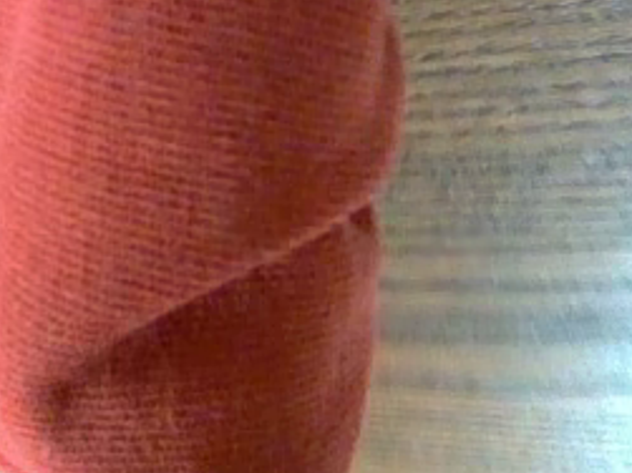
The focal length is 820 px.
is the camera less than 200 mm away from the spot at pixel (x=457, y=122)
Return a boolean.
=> true
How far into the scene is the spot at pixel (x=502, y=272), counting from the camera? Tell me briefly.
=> Estimated at 131 mm.
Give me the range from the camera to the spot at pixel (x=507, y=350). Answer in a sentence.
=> It's 136 mm away.
